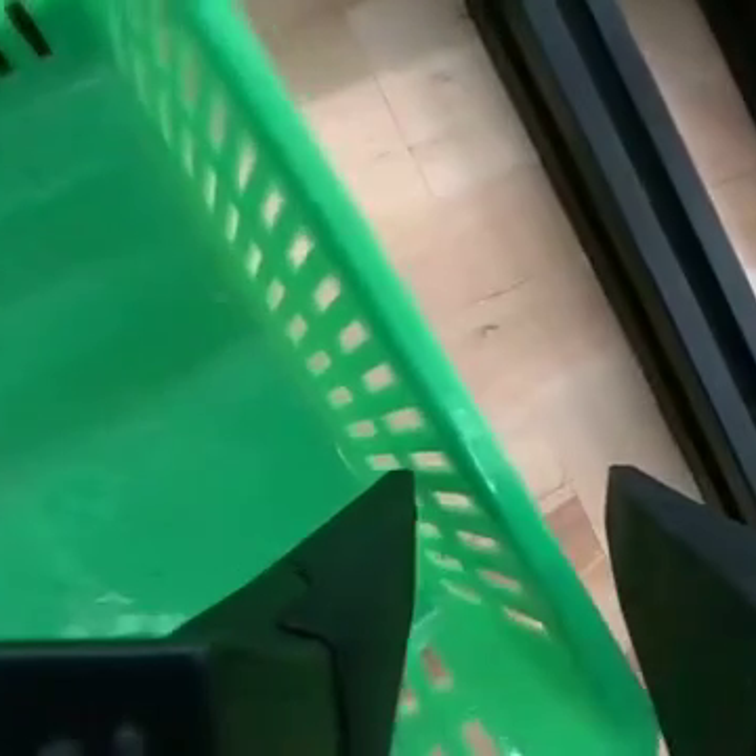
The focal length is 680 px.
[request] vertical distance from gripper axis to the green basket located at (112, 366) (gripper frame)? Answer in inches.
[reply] 0.5 in up
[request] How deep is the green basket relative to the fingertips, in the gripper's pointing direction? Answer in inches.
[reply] 0.9 in
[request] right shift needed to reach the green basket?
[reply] no
